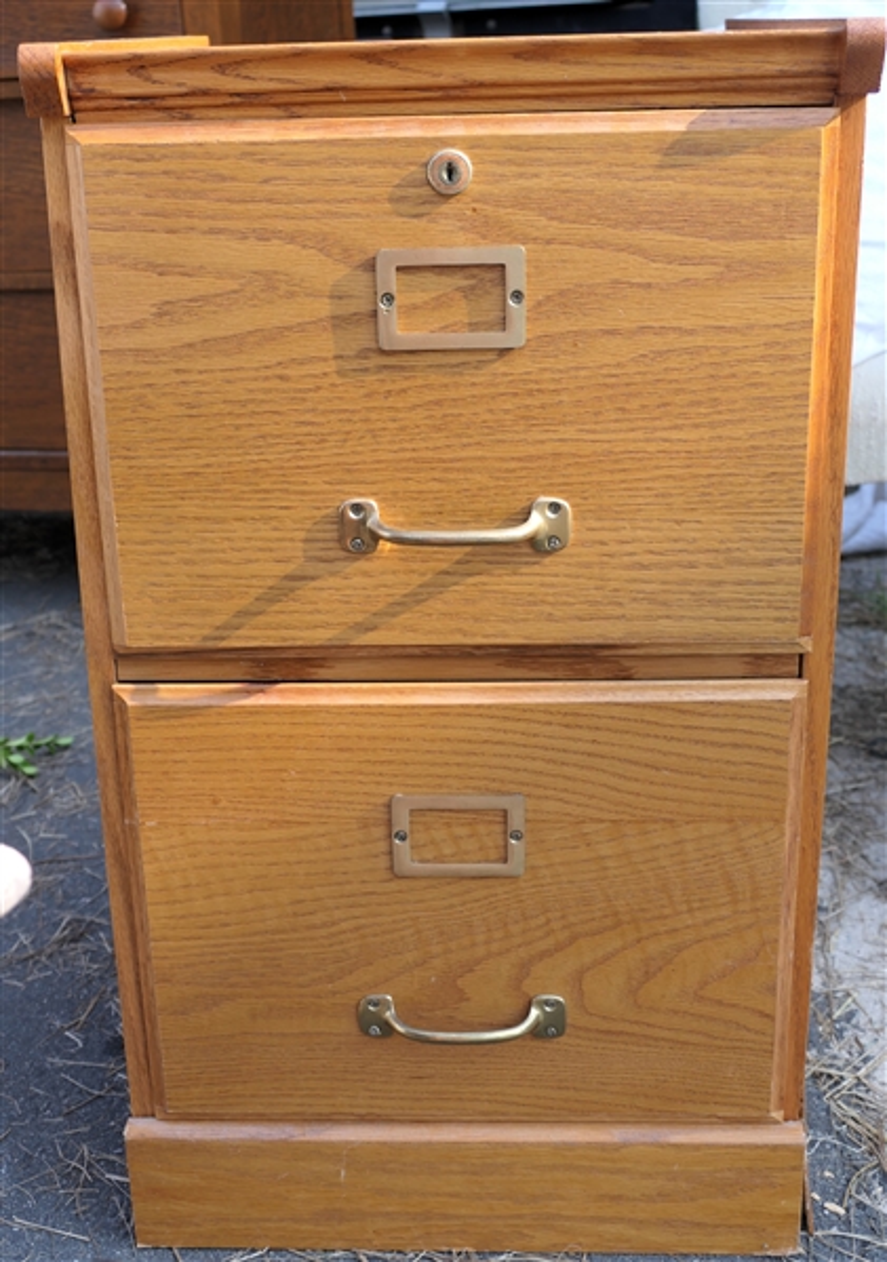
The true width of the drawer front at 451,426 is 40 cm.
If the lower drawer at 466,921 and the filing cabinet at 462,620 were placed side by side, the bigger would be the filing cabinet.
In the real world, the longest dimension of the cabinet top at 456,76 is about 46 cm.
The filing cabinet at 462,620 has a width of 43 cm.
